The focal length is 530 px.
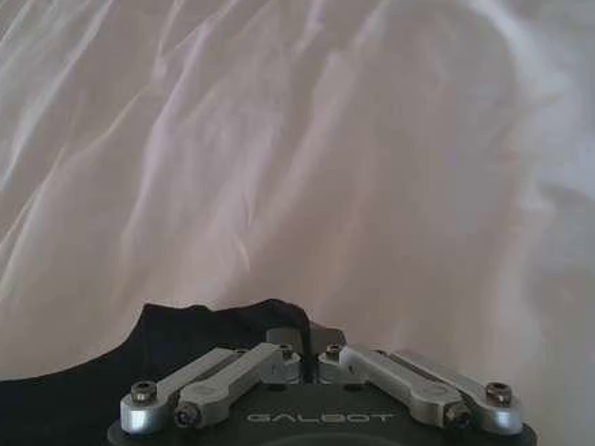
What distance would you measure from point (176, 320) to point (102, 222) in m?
0.122

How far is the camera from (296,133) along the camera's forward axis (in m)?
0.347

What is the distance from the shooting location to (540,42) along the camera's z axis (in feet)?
1.113

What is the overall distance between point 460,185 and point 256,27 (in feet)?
0.907

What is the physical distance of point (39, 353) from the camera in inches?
11.62

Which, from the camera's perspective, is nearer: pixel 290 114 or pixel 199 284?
pixel 199 284

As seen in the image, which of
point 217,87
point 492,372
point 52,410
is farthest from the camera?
point 217,87

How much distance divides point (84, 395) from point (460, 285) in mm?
191

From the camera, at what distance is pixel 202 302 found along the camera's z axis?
28.3cm

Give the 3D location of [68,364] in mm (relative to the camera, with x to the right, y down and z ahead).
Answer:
(-126, 78, 286)

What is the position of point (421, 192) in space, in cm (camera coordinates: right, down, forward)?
(6.8, -1.7, 29.2)

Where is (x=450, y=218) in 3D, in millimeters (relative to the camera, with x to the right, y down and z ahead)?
(79, -3, 278)

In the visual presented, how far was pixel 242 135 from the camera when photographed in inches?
14.38

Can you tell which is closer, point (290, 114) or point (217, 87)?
point (290, 114)

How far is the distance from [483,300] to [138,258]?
0.200m

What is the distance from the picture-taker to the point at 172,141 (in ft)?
1.278

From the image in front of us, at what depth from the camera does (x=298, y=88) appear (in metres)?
0.384

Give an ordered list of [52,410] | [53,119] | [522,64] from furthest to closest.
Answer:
[53,119] > [522,64] > [52,410]

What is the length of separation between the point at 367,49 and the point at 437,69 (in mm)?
63

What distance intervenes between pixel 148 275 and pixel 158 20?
0.368 metres

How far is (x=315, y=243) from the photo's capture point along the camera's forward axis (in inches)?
11.24

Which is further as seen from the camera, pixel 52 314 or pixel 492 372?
pixel 52 314

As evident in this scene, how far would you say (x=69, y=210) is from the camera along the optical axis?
0.375 meters
